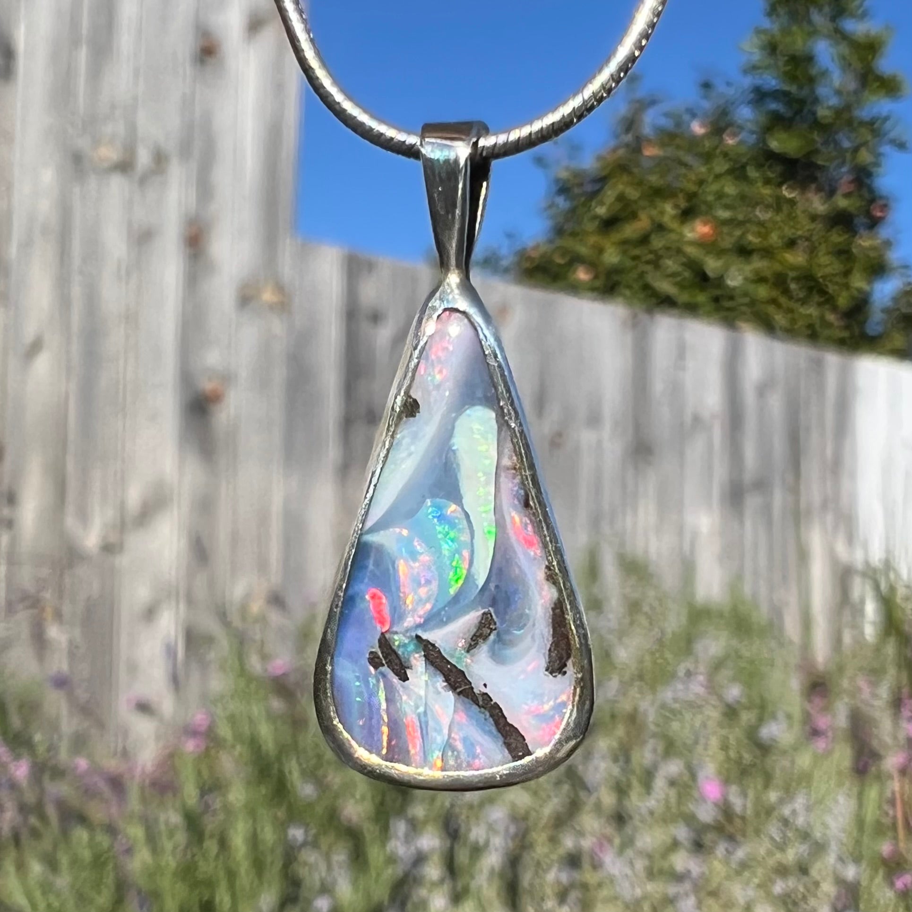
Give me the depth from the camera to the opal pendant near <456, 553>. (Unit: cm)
9.1 centimeters.

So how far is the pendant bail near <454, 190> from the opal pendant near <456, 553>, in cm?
My estimate is 1.9 centimeters.

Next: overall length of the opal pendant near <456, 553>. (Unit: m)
around 0.034 meters

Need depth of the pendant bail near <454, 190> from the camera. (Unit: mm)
About 85 millimeters from the camera.

